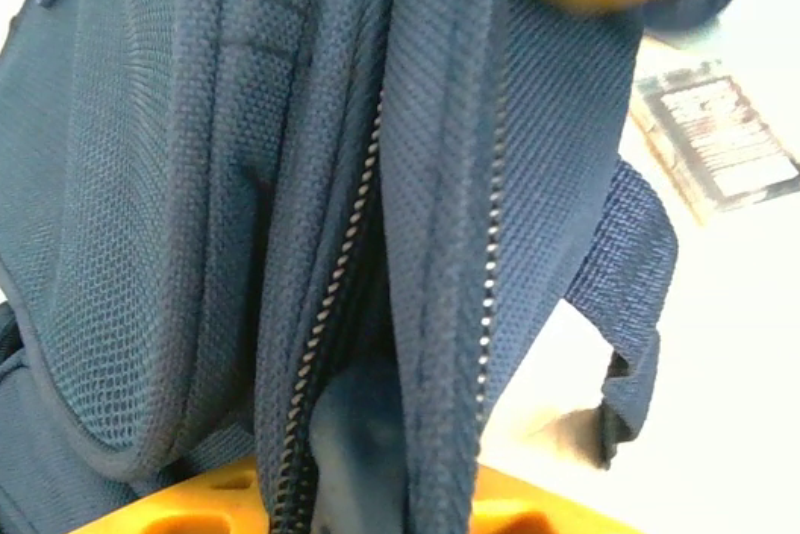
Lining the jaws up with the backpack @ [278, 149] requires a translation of 0.01 m to the left and 0.05 m up.
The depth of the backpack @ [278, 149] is 0.07 m.
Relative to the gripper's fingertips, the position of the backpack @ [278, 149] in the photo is higher.
